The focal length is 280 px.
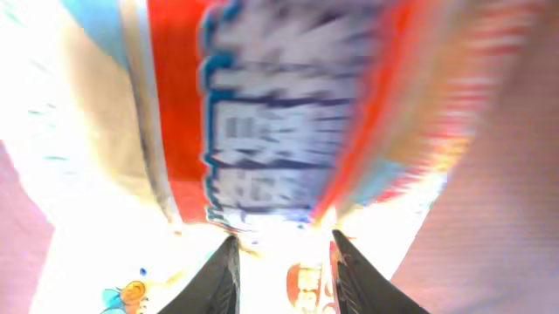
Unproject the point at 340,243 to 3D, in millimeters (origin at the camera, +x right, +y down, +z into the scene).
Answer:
(19, 26, 83)

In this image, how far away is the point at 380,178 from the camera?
4.69 inches

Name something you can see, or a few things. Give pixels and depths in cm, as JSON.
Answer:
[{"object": "snack packet", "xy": [288, 131], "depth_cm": 10.3}]

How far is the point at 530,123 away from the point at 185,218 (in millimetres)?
147

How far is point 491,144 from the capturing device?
11.8 centimetres

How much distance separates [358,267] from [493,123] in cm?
8.9

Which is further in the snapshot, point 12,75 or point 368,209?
point 368,209

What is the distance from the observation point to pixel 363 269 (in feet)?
0.224

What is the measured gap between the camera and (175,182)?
110mm

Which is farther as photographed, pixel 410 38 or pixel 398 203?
pixel 398 203

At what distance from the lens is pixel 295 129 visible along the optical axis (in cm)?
10.3

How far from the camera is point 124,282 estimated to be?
0.134 metres

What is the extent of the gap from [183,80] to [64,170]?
5.8cm

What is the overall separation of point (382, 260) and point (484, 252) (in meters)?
0.060

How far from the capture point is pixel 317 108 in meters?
0.101

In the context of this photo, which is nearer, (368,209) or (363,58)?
(363,58)

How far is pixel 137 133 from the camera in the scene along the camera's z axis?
0.101 metres

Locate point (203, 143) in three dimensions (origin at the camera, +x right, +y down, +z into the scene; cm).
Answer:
(-2.6, -0.4, 10.3)
